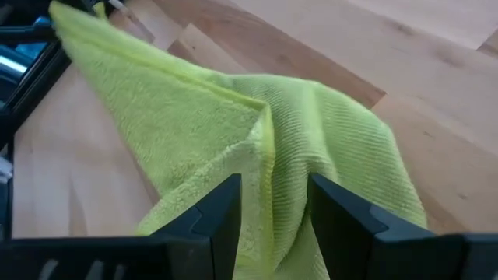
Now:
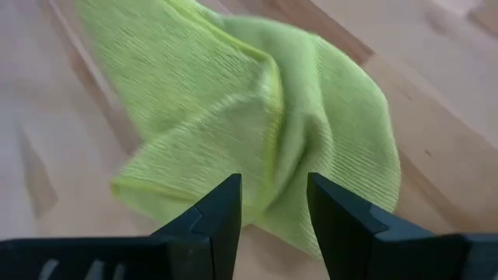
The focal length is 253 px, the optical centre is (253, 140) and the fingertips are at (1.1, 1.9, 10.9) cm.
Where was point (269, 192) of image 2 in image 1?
[276, 247]
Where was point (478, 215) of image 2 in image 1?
out of view
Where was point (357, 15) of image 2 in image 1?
[364, 60]
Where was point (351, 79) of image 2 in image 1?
[353, 118]
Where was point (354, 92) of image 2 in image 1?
[357, 130]
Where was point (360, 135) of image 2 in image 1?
[368, 173]
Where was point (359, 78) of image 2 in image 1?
[361, 116]
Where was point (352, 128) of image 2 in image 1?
[359, 166]
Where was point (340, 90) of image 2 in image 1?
[342, 130]
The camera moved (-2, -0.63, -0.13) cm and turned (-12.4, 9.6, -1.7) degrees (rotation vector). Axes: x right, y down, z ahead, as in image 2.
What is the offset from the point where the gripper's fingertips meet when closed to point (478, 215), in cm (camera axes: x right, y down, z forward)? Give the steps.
Same point in image 1: out of view, so can't triangulate
Depth by eye: about 12.6 cm
Right of the camera: about 11.4 cm
Down from the camera: about 3.8 cm
Offset = (right, down, depth) - fingertips = (11.4, 3.8, 12.6) - (1.1, 1.9, 10.9) = (10.3, 1.9, 1.7) cm
Would the fingertips close on that exact spot? no
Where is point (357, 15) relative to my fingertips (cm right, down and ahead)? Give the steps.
Same point in image 1: (364, 60)
Lens distortion: small
With the camera's turn undone = (364, 60) rotated by (12.4, -9.6, 1.7) degrees = (327, 4)
Disparity in x = 327 - 357 = -30 px
Pixels from centre = 327 - 253 = 74 px
Depth = (focal length * move right - pixels from centre * move ahead) / disparity = (253 * (-2) - 74 * (-0.13)) / (-30) = (-506 - (-9.62)) / (-30) = -496.38 / (-30) = 16.5 cm
Right of the camera = (x - centre x) * depth / focal length = (357 - 253) * 16.5 / 253 = 6.8 cm
Down from the camera = (y - centre y) * depth / focal length = (15 - 140) * 16.5 / 253 = -8.2 cm
Offset = (right, down, depth) - fingertips = (6.8, -8.2, 16.5) - (1.1, 1.9, 10.9) = (5.7, -10.1, 5.6) cm
Would the fingertips close on that exact spot? no
